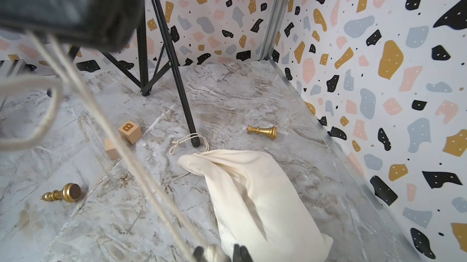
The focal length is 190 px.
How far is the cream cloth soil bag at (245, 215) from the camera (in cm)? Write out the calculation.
True span: about 12.4 cm
Endpoints: (219, 235), (291, 183)
Span in pixels = sqrt((291 - 219)^2 + (235 - 183)^2) = 89 px
Distance from the camera = focal length * true span / span in pixels = 190 * 12.4 / 89 = 26.5 cm
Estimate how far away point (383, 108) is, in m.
0.378
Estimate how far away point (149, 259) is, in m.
0.288
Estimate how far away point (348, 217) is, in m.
0.363
